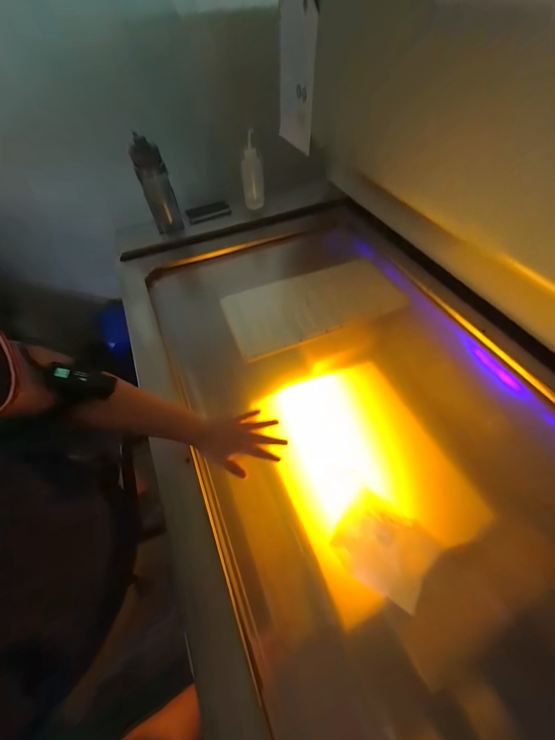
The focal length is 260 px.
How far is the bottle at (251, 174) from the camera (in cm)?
89.7
